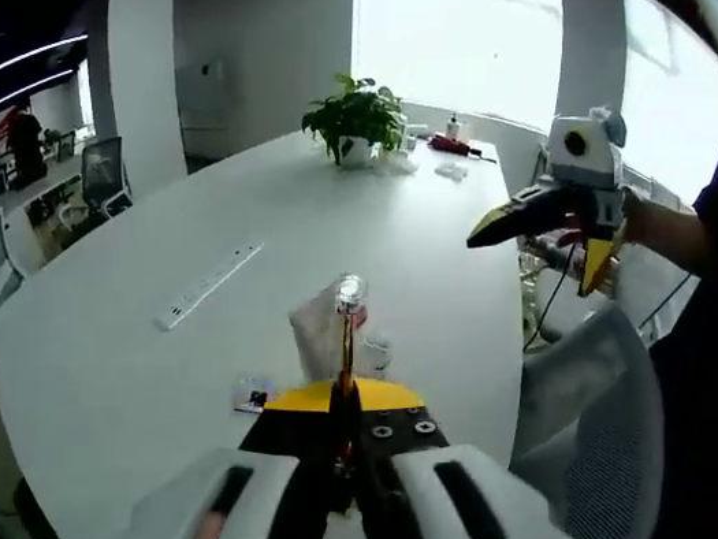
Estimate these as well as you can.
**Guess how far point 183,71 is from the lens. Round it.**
Roughly 242 cm

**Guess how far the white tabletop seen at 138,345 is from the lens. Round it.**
Roughly 38 cm

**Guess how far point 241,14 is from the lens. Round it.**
Roughly 189 cm

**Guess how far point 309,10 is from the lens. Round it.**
Roughly 177 cm

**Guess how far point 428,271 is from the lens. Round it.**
Roughly 59 cm

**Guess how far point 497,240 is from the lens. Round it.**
Roughly 24 cm

